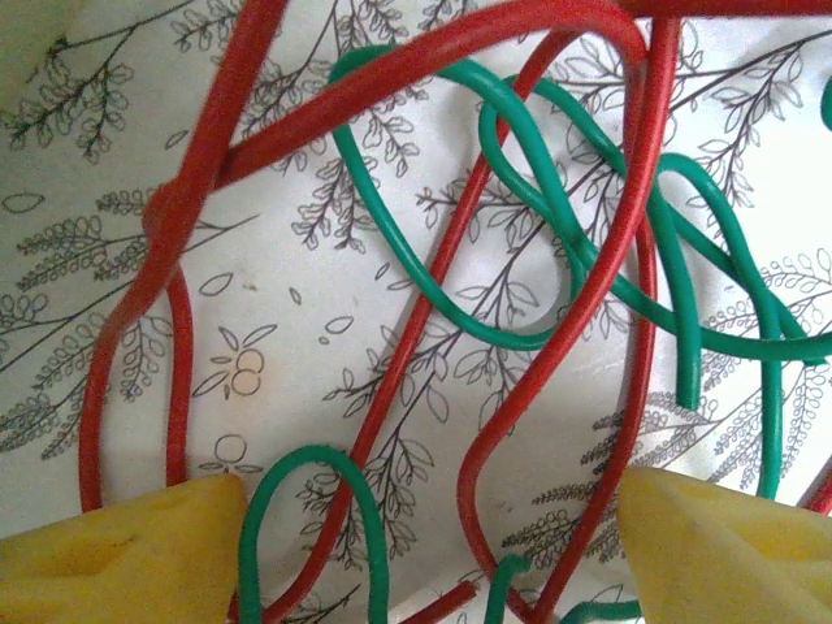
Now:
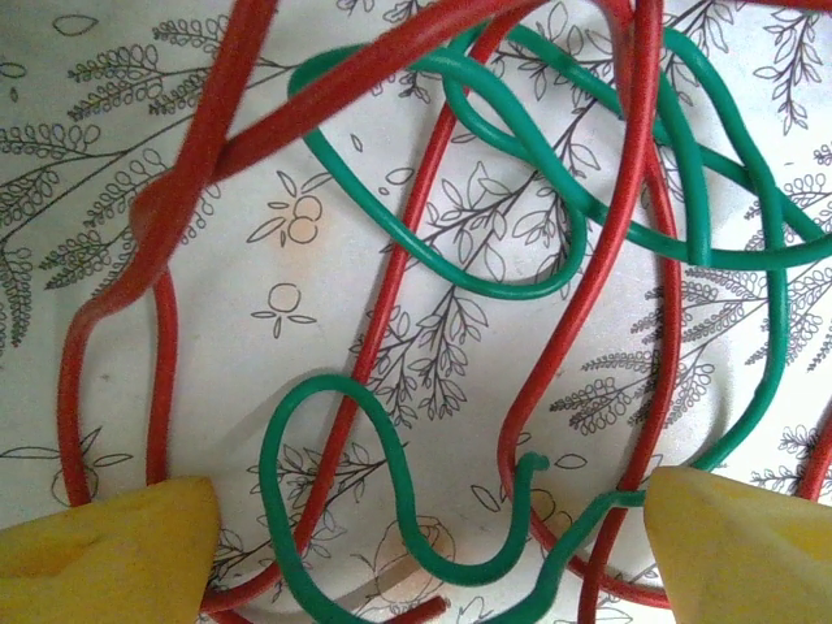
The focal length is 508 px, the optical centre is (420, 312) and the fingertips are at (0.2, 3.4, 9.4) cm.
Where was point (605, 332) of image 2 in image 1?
[556, 464]
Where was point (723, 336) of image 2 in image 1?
[676, 461]
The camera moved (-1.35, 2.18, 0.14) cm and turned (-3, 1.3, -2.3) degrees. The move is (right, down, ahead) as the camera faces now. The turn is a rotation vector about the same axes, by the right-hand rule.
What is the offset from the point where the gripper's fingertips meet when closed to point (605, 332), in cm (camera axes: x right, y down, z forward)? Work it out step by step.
In image 1: (556, 464)
Lens distortion: small
Corrected for the turn = (556, 464) rotated by (3, -1.3, 2.3) degrees = (536, 440)
Shift in y = 440 − 332 = 108 px
Pixels from centre = 440 − 312 = 128 px
Depth = (focal length × move down − pixels from centre × move ahead) / shift = (508 × 2.18 − 128 × 0.14) / 108 = (1107.44 − 17.92) / 108 = 1089.52 / 108 = 10.1 cm
Right of the camera = (x − centre x) × depth / focal length = (605 − 420) × 10.1 / 508 = 3.7 cm
Down from the camera = (y − centre y) × depth / focal length = (332 − 312) × 10.1 / 508 = 0.4 cm
Offset = (right, down, depth) − fingertips = (3.7, 0.4, 10.1) − (0.2, 3.4, 9.4) = (3.5, -3.0, 0.7) cm
Is that point where the fingertips would close? no
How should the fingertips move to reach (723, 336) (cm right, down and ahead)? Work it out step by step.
In image 1: (676, 461)
Lens distortion: small
Corrected for the turn = (676, 461) rotated by (3, -1.3, 2.3) degrees = (653, 441)
Shift in y = 441 − 336 = 105 px
Pixels from centre = 441 − 312 = 129 px
Depth = (focal length × move down − pixels from centre × move ahead) / shift = (508 × 2.18 − 129 × 0.14) / 105 = (1107.44 − 18.06) / 105 = 1089.38 / 105 = 10.4 cm
Right of the camera = (x − centre x) × depth / focal length = (723 − 420) × 10.4 / 508 = 6.2 cm
Down from the camera = (y − centre y) × depth / focal length = (336 − 312) × 10.4 / 508 = 0.5 cm
Offset = (right, down, depth) − fingertips = (6.2, 0.5, 10.4) − (0.2, 3.4, 9.4) = (6.0, -2.9, 1.0) cm
Is that point where the fingertips would close? no
